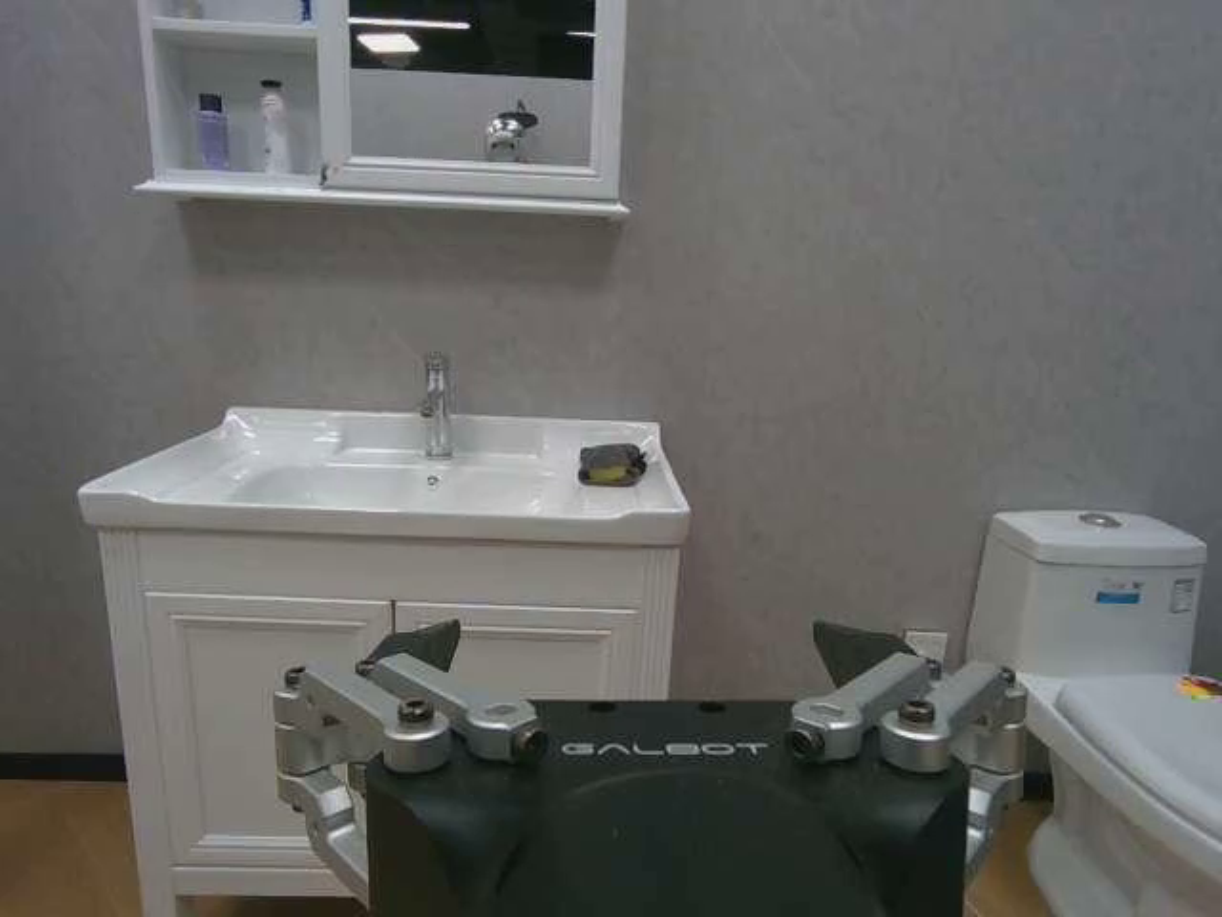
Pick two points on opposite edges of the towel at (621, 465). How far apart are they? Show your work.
Actual size: about 11.2 cm
Edges: (579, 465), (646, 465)
Apparent size = 646 - 579 = 67 px
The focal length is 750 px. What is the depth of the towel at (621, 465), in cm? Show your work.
Distance = focal length * actual size / apparent size = 750 * 11.2 / 67 = 125.4 cm
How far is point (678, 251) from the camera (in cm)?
135.6
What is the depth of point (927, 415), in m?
1.439
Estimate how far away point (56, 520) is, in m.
1.441
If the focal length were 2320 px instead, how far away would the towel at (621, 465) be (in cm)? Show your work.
Distance = focal length * actual size / apparent size = 2320 * 11.2 / 67 = 387.8 cm
